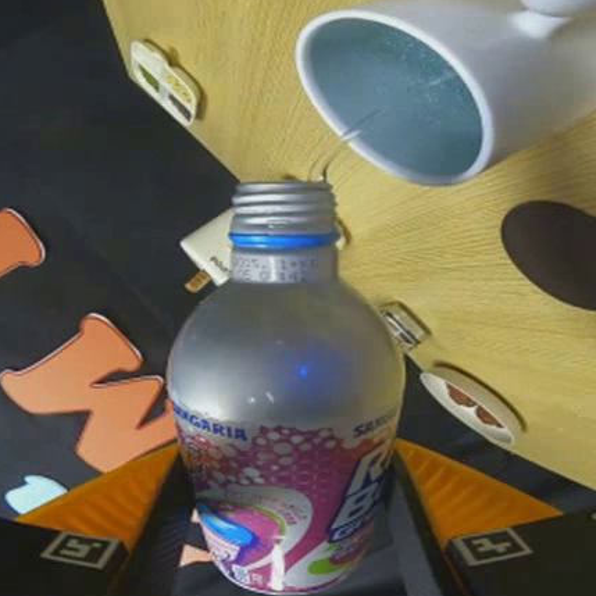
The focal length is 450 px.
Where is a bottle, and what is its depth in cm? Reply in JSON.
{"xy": [284, 378], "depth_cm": 9.6}
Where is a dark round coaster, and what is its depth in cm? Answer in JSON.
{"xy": [568, 253], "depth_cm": 18.6}
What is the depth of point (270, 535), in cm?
10.8
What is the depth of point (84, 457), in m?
0.713
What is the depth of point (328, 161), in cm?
29.9
